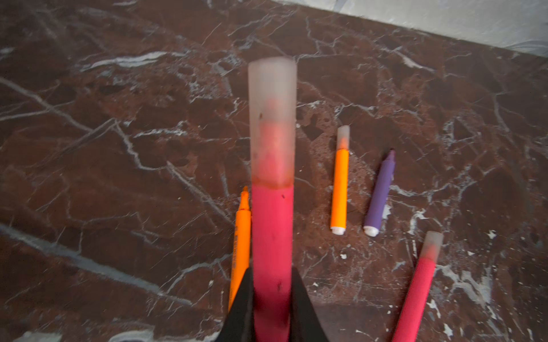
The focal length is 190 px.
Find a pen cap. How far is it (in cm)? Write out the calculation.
Location: (434, 238)
Endpoints: (428, 258), (436, 232)
Apparent size = √((436 − 428)² + (258 − 232)²) = 27 px
Actual size ≈ 3.3 cm
Distance = focal length × actual size / apparent size = 190 × 3.3 / 27 = 23.2 cm
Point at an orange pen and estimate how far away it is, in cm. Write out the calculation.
Location: (343, 132)
Endpoints: (337, 234), (343, 126)
Apparent size = √((343 − 337)² + (234 − 126)²) = 108 px
Actual size ≈ 13.3 cm
Distance = focal length × actual size / apparent size = 190 × 13.3 / 108 = 23.4 cm
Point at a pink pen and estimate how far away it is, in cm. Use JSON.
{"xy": [273, 73], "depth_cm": 5.6}
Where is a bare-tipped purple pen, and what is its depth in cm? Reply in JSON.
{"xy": [374, 217], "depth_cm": 21.8}
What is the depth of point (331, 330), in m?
0.181
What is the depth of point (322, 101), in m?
0.285
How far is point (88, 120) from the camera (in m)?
0.213
